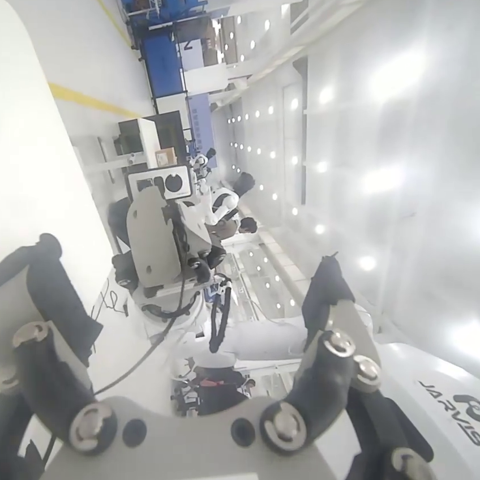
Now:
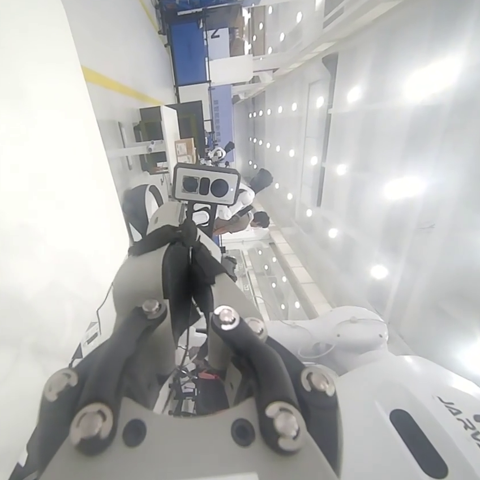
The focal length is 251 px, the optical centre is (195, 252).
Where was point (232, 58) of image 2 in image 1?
[207, 67]
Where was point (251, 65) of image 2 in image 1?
[225, 73]
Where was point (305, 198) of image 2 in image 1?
[290, 198]
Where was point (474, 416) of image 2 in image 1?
[454, 397]
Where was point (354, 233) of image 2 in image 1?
[340, 227]
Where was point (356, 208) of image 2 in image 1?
[339, 203]
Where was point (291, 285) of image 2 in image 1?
[285, 283]
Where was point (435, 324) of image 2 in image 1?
[426, 309]
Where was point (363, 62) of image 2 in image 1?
[332, 63]
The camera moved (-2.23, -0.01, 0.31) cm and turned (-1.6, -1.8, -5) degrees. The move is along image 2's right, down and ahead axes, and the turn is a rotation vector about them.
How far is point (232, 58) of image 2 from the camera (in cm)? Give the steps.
Match in image 1: (207, 67)
Lens distortion: small
Corrected for the turn = (207, 67) rotated by (1.6, 1.8, 5) degrees = (232, 58)
Disparity in x = 232 - 232 = 0 px, too small to triangulate
Estimated depth ~ 552.9 cm
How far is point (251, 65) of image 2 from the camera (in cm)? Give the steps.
Match in image 1: (225, 73)
Lens distortion: small
Corrected for the turn = (225, 73) rotated by (1.6, 1.8, 5) degrees = (250, 65)
Disparity in x = 250 - 251 = -1 px, too small to triangulate
Estimated depth ~ 573.1 cm
